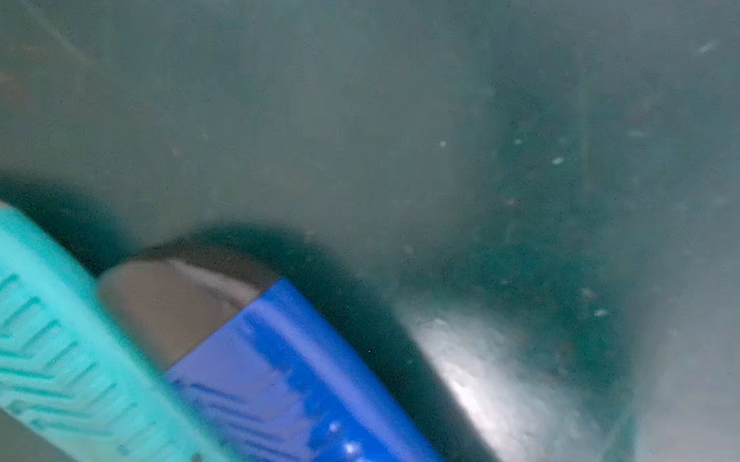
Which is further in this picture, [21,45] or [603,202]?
[21,45]

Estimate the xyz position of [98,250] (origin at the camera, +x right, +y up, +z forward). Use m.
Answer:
(-0.056, -0.005, 0.108)

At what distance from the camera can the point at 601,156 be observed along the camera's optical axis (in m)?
0.077

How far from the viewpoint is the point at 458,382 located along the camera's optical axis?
0.093 m

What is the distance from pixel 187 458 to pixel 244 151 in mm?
60

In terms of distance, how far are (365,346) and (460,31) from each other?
0.060m

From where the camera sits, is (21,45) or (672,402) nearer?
(672,402)

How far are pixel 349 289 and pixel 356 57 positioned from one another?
4.1cm

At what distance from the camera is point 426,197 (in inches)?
3.43

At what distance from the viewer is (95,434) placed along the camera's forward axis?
0.100 metres

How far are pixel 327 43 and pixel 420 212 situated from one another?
32 millimetres

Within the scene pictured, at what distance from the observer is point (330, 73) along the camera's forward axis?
0.088 meters

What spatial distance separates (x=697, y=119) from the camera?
0.235ft

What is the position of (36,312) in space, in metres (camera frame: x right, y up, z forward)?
(-0.061, -0.015, 0.097)

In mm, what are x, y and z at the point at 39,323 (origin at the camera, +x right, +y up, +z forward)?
(-61, -17, 97)

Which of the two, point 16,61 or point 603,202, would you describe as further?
point 16,61

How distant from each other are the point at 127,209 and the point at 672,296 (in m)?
0.111

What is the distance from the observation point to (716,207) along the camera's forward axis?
7.3cm

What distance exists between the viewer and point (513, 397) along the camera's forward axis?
9.0cm

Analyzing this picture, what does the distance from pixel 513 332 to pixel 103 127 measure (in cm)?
9.0

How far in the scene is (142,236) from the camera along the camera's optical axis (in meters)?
0.105
